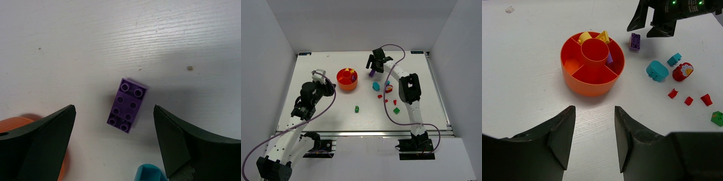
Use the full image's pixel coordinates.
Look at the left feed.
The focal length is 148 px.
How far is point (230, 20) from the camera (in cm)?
14.1
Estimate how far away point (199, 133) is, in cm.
8.2
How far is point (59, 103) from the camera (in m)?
0.230
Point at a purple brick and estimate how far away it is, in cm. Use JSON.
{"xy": [126, 105], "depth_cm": 17.5}
